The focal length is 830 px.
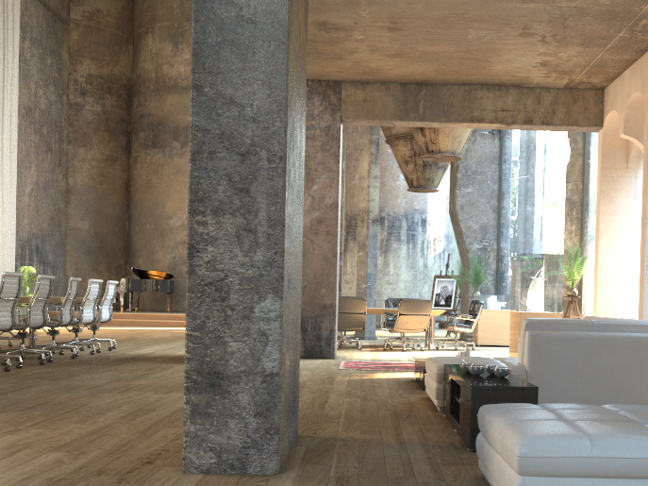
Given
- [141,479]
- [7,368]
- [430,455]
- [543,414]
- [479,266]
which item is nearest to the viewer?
[543,414]

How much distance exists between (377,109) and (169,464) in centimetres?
834

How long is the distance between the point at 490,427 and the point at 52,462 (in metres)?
2.11

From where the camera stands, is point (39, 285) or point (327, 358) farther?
point (327, 358)

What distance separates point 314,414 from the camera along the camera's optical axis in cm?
582

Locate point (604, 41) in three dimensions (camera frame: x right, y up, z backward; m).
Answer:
(3.20, 2.30, -9.50)

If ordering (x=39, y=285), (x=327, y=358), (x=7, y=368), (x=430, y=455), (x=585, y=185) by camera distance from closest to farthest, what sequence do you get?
(x=430, y=455), (x=7, y=368), (x=39, y=285), (x=327, y=358), (x=585, y=185)

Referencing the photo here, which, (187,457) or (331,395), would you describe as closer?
(187,457)

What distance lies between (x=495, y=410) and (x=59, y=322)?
801cm

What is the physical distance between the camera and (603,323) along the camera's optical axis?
6.17 m

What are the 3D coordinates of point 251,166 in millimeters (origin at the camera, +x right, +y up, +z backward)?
(-329, 345, -3891)

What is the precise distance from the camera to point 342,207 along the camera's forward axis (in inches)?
732

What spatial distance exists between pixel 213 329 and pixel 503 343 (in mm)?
12619

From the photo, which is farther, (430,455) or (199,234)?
(430,455)

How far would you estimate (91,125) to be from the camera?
26209 millimetres

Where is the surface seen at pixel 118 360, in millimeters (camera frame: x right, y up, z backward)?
(-2535, -1467, -10375)

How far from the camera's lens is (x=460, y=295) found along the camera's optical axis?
776 inches

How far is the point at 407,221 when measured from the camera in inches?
986

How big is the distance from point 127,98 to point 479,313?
1681 centimetres

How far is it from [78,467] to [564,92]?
9417 mm

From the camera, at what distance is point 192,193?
390 cm

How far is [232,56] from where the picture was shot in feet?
12.9

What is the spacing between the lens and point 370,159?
1773cm
